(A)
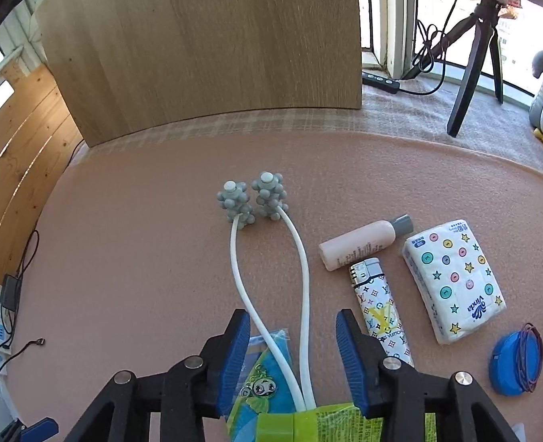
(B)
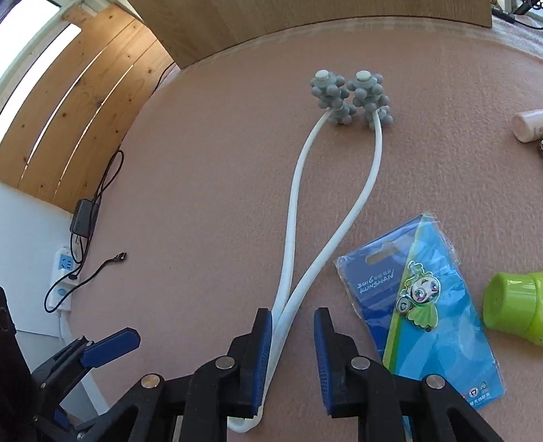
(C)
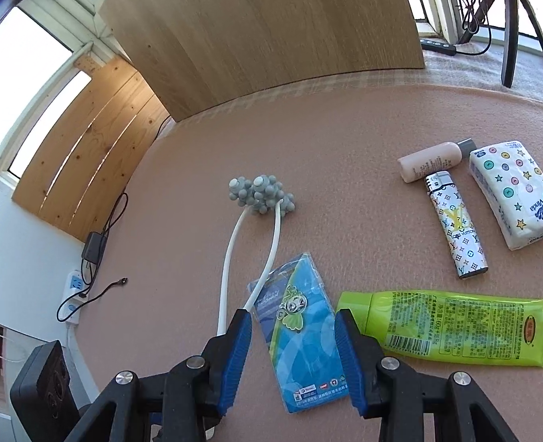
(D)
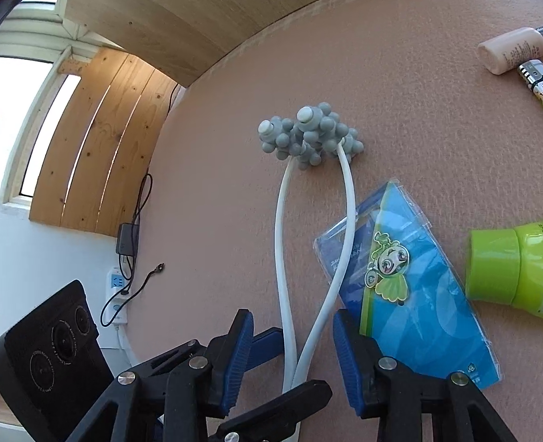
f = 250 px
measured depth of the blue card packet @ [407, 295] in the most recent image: 0.09 meters
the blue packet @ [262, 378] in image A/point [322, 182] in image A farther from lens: Point [322, 182] in image A
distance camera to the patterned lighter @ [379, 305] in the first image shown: 0.14 meters
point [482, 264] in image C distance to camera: 0.11 meters
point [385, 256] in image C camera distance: 0.16 meters
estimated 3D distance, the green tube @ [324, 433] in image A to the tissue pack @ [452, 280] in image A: 0.11 meters
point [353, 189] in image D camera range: 0.12 meters
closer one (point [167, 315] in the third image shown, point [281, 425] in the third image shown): Point [281, 425] in the third image shown
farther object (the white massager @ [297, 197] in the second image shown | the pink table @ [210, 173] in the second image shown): The pink table
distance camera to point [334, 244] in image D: 0.13 meters
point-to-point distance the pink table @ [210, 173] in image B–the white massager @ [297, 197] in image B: 0.10 meters
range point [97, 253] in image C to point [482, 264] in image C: 0.61 meters
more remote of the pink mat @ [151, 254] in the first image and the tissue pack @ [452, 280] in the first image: The pink mat
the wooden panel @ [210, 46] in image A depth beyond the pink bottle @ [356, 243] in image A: 0.09 meters
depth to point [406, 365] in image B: 0.09 meters
